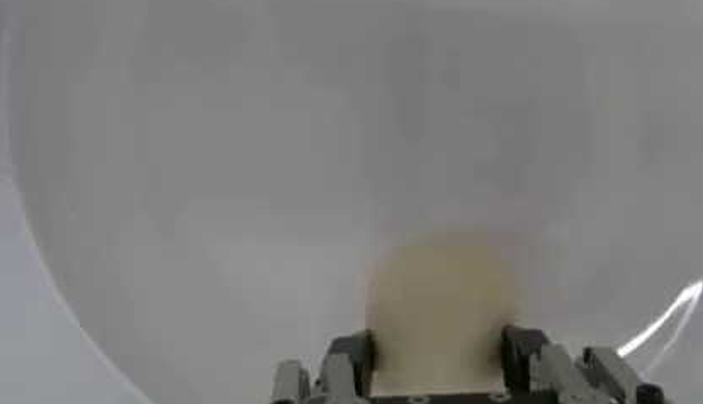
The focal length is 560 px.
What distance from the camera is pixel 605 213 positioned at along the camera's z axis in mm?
267

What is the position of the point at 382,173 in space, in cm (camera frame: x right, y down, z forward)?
(1.5, -1.3, 25.9)

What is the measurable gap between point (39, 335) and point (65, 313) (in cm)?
1.3

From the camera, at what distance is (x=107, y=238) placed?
24.9 cm

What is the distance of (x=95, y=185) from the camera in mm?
246

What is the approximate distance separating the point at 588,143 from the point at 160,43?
200 mm

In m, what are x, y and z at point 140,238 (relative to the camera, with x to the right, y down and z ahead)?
(-0.090, 0.016, 0.250)

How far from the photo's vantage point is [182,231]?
25.2 centimetres

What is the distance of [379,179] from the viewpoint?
0.849 feet

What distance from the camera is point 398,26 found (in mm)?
256

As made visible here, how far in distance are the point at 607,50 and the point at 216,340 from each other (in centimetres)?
22.9

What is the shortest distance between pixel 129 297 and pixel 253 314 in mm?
53

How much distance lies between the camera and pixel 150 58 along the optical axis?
0.800 ft

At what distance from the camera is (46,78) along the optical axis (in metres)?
0.24

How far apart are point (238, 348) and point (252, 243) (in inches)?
1.87

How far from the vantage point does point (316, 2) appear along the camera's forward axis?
0.25 metres

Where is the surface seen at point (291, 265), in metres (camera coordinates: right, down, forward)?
(-0.026, 0.029, 0.256)

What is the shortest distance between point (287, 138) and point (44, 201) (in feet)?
0.34
